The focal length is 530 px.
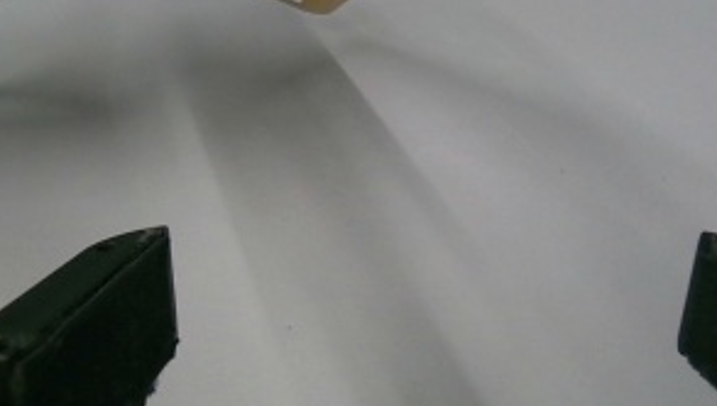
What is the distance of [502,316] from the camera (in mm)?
187

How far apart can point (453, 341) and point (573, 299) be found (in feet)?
0.146

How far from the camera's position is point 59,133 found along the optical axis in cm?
31.9

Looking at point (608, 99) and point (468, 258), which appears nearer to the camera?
point (468, 258)

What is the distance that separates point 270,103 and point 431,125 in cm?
9.2

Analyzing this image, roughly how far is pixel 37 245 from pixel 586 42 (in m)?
0.288

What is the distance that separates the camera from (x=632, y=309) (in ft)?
0.582

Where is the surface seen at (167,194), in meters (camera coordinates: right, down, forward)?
(-0.094, -0.004, 0.265)

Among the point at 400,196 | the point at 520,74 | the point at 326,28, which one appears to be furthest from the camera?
the point at 326,28

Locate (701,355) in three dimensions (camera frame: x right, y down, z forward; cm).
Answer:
(5.6, 2.5, 8.4)

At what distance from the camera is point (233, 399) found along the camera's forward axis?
0.193 m

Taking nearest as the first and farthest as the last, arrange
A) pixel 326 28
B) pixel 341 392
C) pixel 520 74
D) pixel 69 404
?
1. pixel 69 404
2. pixel 341 392
3. pixel 520 74
4. pixel 326 28

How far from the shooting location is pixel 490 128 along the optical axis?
24.0cm

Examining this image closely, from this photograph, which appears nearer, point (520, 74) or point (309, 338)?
point (309, 338)

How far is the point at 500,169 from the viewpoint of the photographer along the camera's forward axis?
0.225m

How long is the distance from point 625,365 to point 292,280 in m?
0.125

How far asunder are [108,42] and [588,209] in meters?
0.329

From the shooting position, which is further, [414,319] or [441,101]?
[441,101]

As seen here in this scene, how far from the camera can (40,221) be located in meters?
0.277

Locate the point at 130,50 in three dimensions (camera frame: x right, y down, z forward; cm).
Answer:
(-15.1, -10.2, 35.6)

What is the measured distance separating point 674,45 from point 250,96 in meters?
0.214

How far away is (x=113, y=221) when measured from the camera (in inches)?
10.37

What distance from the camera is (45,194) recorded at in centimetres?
28.9
